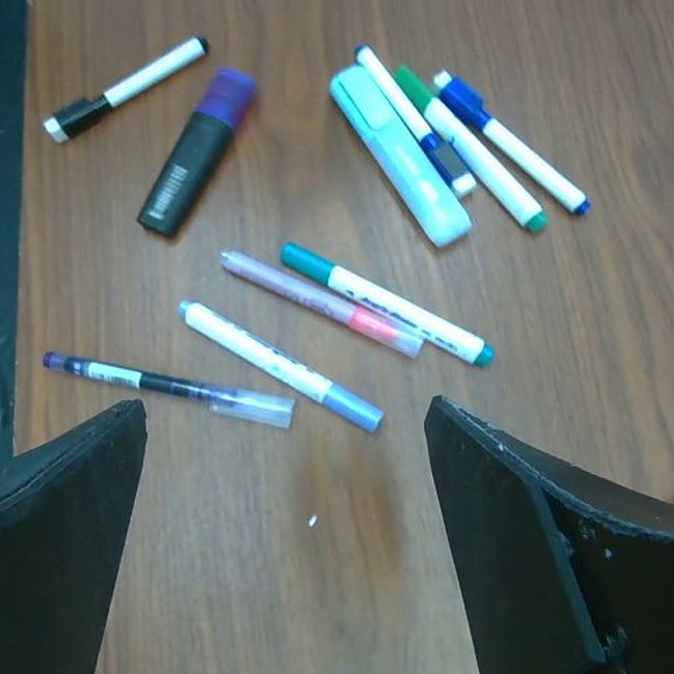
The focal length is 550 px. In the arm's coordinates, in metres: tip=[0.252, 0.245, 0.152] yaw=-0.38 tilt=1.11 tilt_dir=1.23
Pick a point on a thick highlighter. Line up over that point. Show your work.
Thick highlighter: pixel (201, 146)
Where the gripper would land: (311, 443)
Gap right in the image: about -0.060 m
Gap up in the image: about 0.166 m
Image right, in the arm's axes = (cos(yaw), sin(yaw)) = (cos(-0.38), sin(-0.38)) = (0.929, -0.371)
Image up, in the arm's axes = (-sin(yaw), cos(yaw)) = (0.371, 0.929)
Move = gap right * image right + gap up * image up = -0.060 * (0.929, -0.371) + 0.166 * (0.371, 0.929) = (0.006, 0.176) m
Goal = tip + move = (0.252, 0.245) + (0.006, 0.176) = (0.258, 0.421) m
Length of the move = sqrt(0.006^2 + 0.176^2) = 0.176 m
Lined up before moving (within 0.02 m)? 0.176 >= 0.02, so no
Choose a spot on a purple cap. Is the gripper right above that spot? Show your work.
Purple cap: pixel (229, 94)
Where the gripper would land: (311, 443)
Gap right in the image: about -0.044 m
Gap up in the image: about 0.198 m
Image right, in the arm's axes = (cos(yaw), sin(yaw)) = (cos(-0.38), sin(-0.38)) = (0.929, -0.371)
Image up, in the arm's axes = (-sin(yaw), cos(yaw)) = (0.371, 0.929)
Move = gap right * image right + gap up * image up = -0.044 * (0.929, -0.371) + 0.198 * (0.371, 0.929) = (0.033, 0.200) m
Goal = tip + move = (0.252, 0.245) + (0.033, 0.200) = (0.285, 0.445) m
Length of the move = sqrt(0.033^2 + 0.200^2) = 0.203 m
Lined up (within 0.02 m)? 0.203 >= 0.02, so no
